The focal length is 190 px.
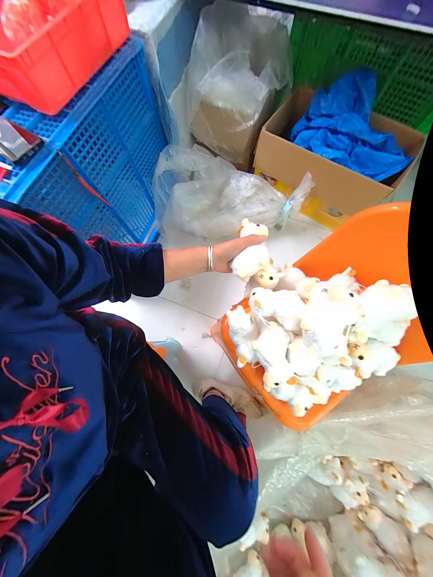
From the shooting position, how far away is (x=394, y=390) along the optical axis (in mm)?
579

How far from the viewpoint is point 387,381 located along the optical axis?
2.026 ft

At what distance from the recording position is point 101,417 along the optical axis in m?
0.27

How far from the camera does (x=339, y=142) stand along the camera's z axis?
713mm

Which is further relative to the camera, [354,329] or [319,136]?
[319,136]

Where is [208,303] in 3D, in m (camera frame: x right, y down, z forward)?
(-0.037, 0.067, 0.848)

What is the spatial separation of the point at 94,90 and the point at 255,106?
56.8cm

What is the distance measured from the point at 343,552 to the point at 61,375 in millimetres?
882

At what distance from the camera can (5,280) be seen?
0.17m

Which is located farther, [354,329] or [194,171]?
[194,171]

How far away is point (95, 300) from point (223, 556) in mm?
926

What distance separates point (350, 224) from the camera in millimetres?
356

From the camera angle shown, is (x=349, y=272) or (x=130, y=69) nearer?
(x=349, y=272)

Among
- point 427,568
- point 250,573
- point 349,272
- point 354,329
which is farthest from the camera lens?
point 250,573

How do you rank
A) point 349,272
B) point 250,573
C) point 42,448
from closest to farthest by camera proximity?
point 42,448
point 349,272
point 250,573

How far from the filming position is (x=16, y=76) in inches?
14.59

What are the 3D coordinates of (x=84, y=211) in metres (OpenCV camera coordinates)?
(-0.373, -0.218, 0.541)

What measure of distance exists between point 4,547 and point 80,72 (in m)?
0.78

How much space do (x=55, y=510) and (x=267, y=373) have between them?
0.33 metres

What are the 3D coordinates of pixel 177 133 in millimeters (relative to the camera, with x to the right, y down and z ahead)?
(-144, -568, 700)

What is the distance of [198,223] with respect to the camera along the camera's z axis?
84.7cm

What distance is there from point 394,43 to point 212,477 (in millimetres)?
1205

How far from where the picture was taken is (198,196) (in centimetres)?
78.2
